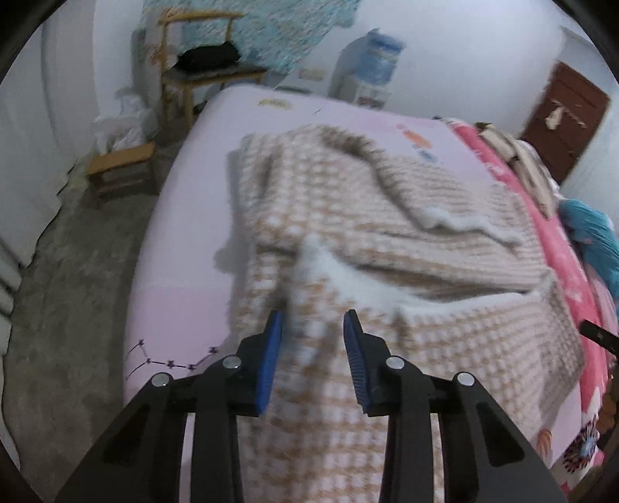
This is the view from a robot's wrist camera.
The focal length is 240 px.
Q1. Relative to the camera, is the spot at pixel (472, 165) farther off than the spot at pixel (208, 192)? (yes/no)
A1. Yes

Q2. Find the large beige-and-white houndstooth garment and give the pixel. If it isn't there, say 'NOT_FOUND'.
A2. (387, 252)

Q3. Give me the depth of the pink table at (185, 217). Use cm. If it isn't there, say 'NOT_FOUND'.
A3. Roughly 18.0 cm

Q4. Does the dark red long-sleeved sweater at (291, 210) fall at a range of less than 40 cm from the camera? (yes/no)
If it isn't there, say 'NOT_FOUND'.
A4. NOT_FOUND

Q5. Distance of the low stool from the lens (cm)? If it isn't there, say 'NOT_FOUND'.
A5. Roughly 62.8 cm

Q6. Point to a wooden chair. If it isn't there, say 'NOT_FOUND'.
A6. (200, 77)

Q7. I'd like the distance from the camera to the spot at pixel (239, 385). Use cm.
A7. Roughly 6.2 cm

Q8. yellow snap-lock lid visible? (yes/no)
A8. No

